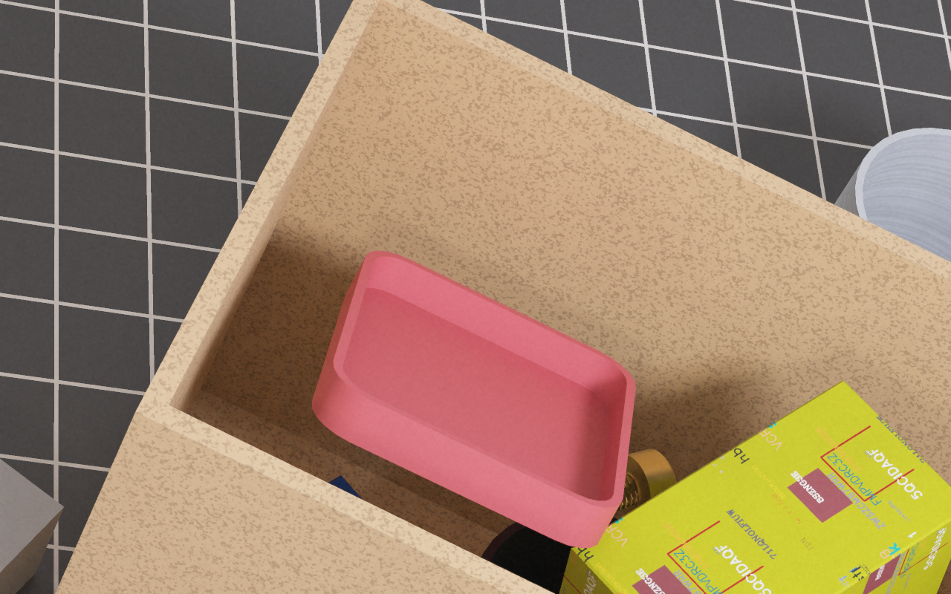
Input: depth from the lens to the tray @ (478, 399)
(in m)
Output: ~1.16 m
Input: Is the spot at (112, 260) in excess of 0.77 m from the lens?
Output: Yes
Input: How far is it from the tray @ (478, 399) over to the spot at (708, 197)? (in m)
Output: ~0.10 m
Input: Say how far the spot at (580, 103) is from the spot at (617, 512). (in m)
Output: ~0.19 m
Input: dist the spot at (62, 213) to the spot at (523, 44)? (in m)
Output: ~0.23 m
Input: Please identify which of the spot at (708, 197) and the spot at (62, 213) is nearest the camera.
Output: The spot at (708, 197)
